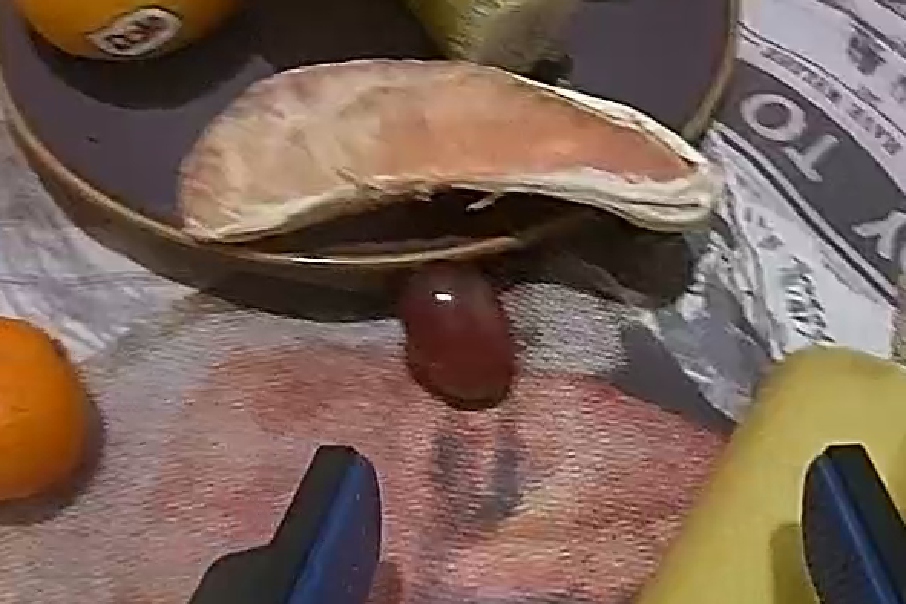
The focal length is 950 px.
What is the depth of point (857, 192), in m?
0.224
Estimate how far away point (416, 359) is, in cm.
17.2
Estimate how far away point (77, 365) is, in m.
0.166
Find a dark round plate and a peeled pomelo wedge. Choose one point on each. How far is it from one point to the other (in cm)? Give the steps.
Dark round plate: pixel (656, 25), depth ≈ 24.2 cm
Peeled pomelo wedge: pixel (316, 143), depth ≈ 17.6 cm
Offset in the image plane ≈ 7.9 cm
Depth offset = 24.2 - 17.6 = 6.6 cm
Distance = sqrt(offset in the image plane^2 + depth offset^2) = sqrt(7.9^2 + 6.6^2) = 10.3 cm
